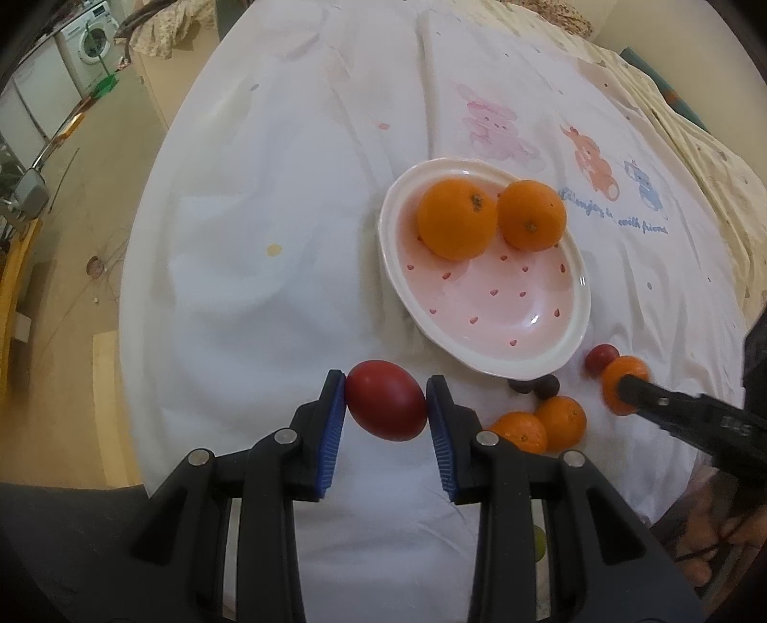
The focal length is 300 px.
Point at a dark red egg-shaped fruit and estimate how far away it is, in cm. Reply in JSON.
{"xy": [386, 406], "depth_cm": 10.6}
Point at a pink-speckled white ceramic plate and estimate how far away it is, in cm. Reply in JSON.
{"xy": [565, 356], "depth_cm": 19.4}
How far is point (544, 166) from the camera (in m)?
0.29
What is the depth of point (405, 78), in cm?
28.8
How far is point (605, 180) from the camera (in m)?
0.31
